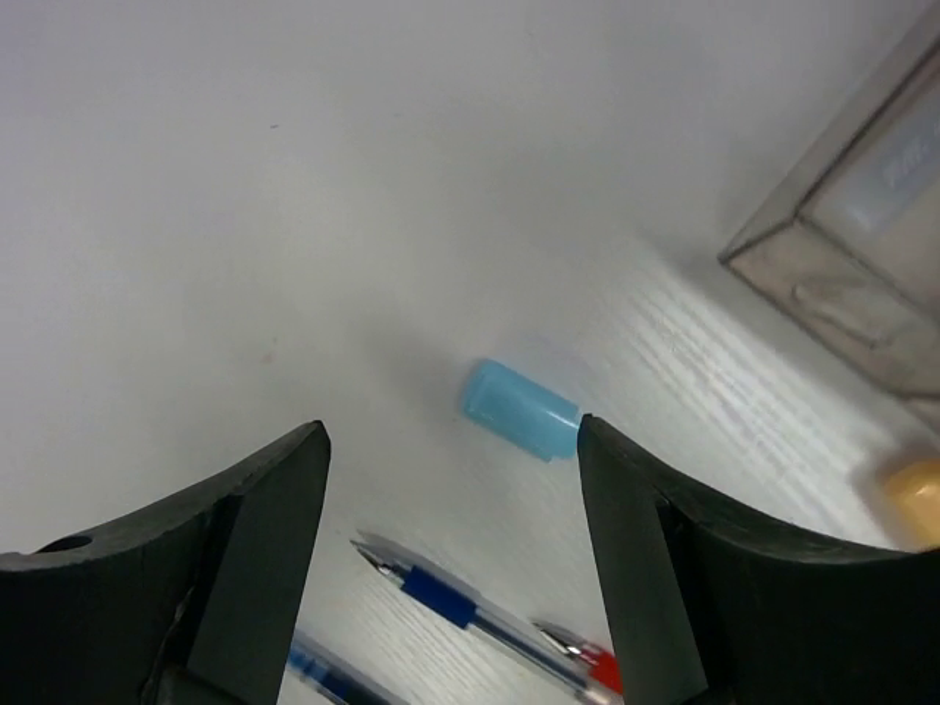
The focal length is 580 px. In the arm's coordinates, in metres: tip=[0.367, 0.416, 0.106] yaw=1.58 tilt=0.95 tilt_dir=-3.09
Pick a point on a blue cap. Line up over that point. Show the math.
Blue cap: pixel (523, 411)
Where the gripper would land: (473, 422)
Offset right in the picture ≈ 0.019 m
Offset up in the picture ≈ 0.004 m
Picture right, in the arm's axes = (cos(yaw), sin(yaw)) = (cos(1.58), sin(1.58)) = (-0.009, 1.000)
Picture up, in the arm's axes = (-sin(yaw), cos(yaw)) = (-1.000, -0.009)
Move = offset right · picture right + offset up · picture up = 0.019 · (-0.009, 1.000) + 0.004 · (-1.000, -0.009) = (-0.004, 0.019) m
Target = tip + move = (0.367, 0.416) + (-0.004, 0.019) = (0.363, 0.435) m
Distance to move = √((-0.004)² + 0.019²) = 0.019 m
Lined up before moving (within 0.02 m)? 0.019 < 0.02, so yes
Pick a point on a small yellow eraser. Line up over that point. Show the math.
Small yellow eraser: pixel (912, 488)
Where the gripper would land: (473, 422)
Offset right in the picture ≈ 0.150 m
Offset up in the picture ≈ -0.024 m
Picture right, in the arm's axes = (cos(yaw), sin(yaw)) = (cos(1.58), sin(1.58)) = (-0.009, 1.000)
Picture up, in the arm's axes = (-sin(yaw), cos(yaw)) = (-1.000, -0.009)
Move = offset right · picture right + offset up · picture up = 0.150 · (-0.009, 1.000) + (-0.024) · (-1.000, -0.009) = (0.023, 0.150) m
Target = tip + move = (0.367, 0.416) + (0.023, 0.150) = (0.390, 0.566) m
Distance to move = √(0.023² + 0.150²) = 0.152 m
Lined up before moving (within 0.02 m)? 0.152 ≥ 0.02, so no
